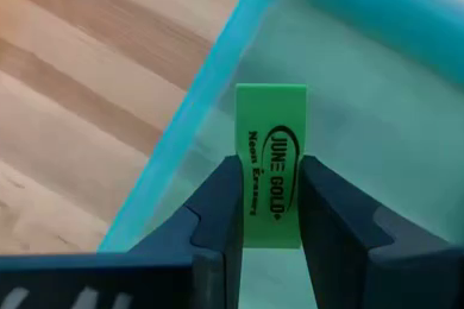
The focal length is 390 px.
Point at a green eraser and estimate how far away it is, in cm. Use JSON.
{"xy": [270, 165], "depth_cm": 9.9}
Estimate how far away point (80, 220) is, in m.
0.218
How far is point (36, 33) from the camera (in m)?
0.229
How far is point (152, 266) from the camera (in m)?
0.035
